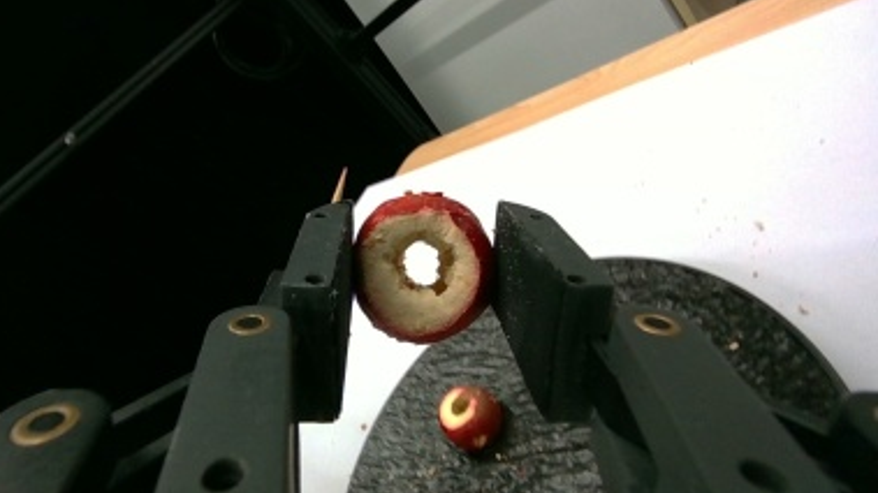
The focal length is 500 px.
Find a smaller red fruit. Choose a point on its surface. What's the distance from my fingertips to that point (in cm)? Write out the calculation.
Where the fingertips would meet: at (425, 248), depth ≈ 11.2 cm
Smaller red fruit: at (469, 417), depth ≈ 22.8 cm
Forward = object depth − fingertip depth = 22.8 − 11.2 = 11.6 cm
Right of the fingertips ≈ 2.9 cm
Down from the fingertips ≈ 8.4 cm
Straight-line distance = √(forward² + right² + down²) = √(11.6² + 2.9² + 8.4²) = 14.6 cm
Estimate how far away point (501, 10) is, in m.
1.603
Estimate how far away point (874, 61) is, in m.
0.240
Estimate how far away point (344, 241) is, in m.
0.094
